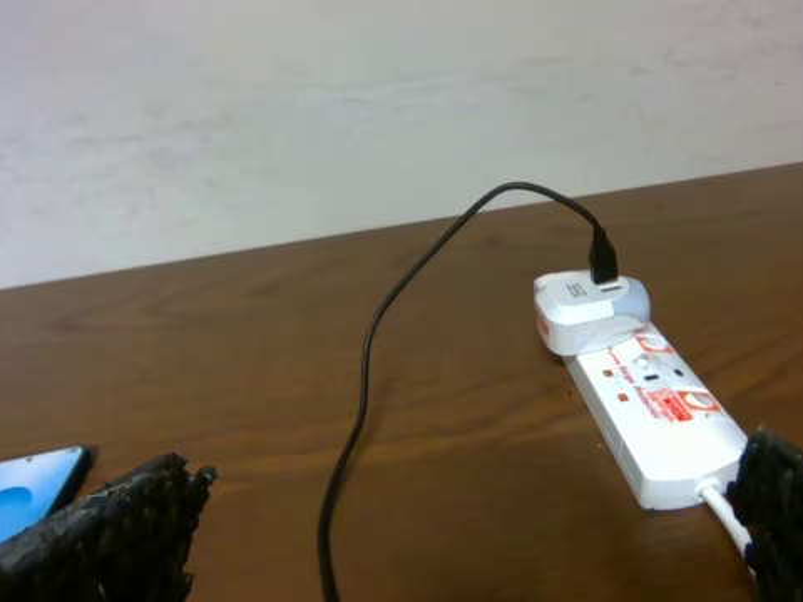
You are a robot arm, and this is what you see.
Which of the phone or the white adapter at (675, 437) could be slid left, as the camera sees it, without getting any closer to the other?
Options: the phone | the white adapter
the phone
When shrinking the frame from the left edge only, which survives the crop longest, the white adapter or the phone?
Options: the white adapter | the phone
the white adapter
